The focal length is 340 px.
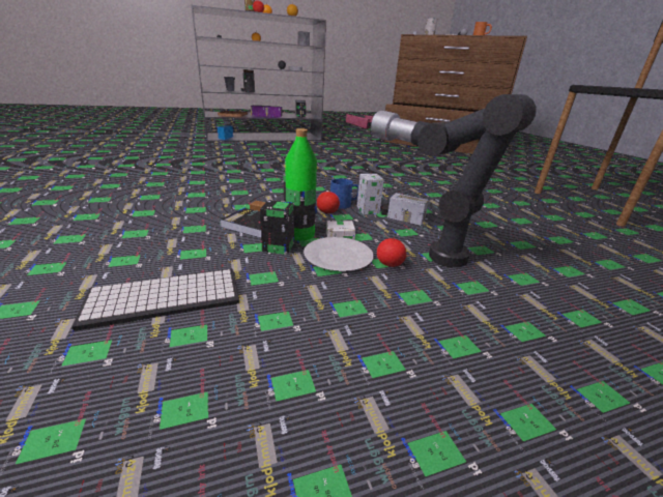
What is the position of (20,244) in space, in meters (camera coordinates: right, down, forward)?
(-0.831, -0.010, 0.895)

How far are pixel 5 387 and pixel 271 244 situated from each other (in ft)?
1.87

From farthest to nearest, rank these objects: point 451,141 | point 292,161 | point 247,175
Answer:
point 247,175
point 292,161
point 451,141

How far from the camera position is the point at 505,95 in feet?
2.28

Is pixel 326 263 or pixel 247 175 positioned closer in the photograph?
pixel 326 263

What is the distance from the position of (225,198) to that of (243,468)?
1.03m

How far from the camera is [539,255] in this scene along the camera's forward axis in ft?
3.30

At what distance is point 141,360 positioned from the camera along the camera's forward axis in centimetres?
57.2

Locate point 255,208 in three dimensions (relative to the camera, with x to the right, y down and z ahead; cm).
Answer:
(-26.0, -13.6, 114.6)

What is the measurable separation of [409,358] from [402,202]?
0.66 metres

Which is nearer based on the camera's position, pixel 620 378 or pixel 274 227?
pixel 620 378

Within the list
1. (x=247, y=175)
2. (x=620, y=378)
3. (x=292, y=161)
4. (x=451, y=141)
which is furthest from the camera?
(x=247, y=175)

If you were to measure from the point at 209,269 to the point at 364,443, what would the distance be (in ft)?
1.82

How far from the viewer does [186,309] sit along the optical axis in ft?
2.24

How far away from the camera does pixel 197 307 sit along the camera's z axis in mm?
689

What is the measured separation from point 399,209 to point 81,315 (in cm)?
92.9

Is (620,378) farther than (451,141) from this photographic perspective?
No

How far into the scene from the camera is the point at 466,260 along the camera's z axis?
2.993 feet

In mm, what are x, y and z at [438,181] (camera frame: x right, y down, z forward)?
(531, -331, 1662)

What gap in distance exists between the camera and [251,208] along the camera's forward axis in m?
1.15

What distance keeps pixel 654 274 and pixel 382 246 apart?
776 millimetres

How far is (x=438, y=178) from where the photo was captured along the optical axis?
171.3 centimetres

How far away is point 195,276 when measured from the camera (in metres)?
0.78
